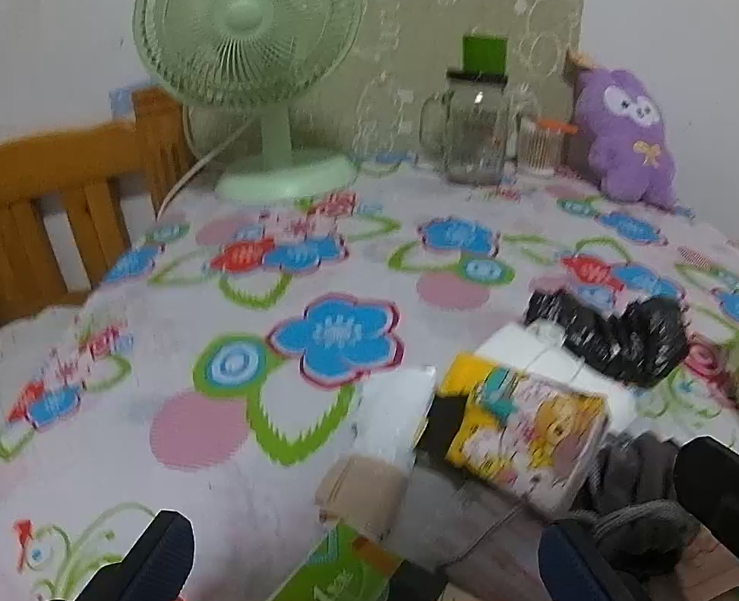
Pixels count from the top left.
[request] Depth estimate for pixel [652, 161], please. Measure in inches.
[reply] around 20.5 in
[request] I'd like the distance from the camera to pixel [268, 178]. Measure in inches.
[reply] around 20.4 in
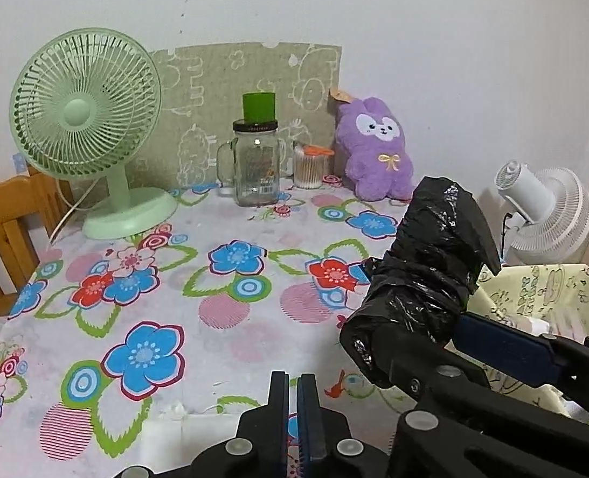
[request] Depth estimate for pixel [257, 290], please. Measure in inches.
[reply] around 14.1 in
[request] I'd like the distance from the camera to pixel [531, 168]. Measure in inches.
[reply] around 32.7 in
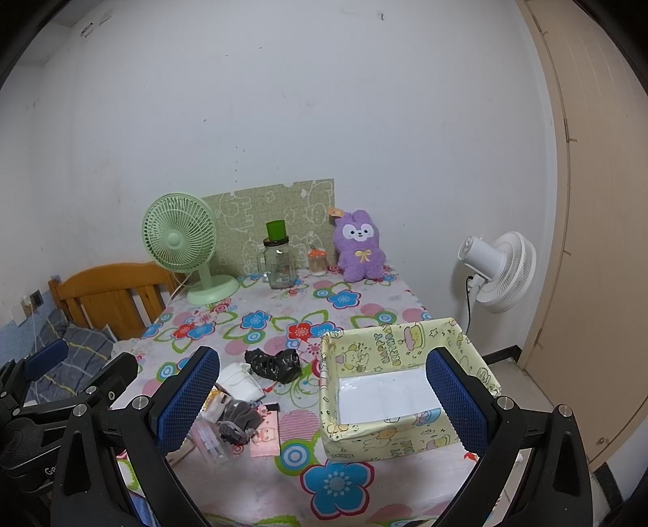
[request] Depth estimate for pixel [458, 142], please. Measure in inches.
[reply] around 26.8 in
[request] I'd like the distance from the camera to pixel [431, 313]. Measure in inches.
[reply] around 37.3 in
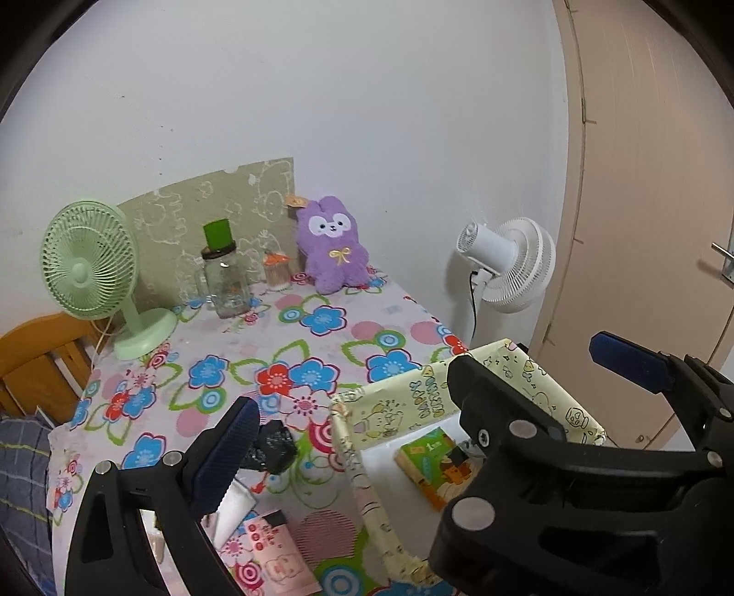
[request] Depth estimate for pixel [500, 449], please. Measure in inches.
[reply] around 2.1 in
[request] I'd like the distance from the camera to pixel [410, 416]. Measure in inches.
[reply] around 10.3 in
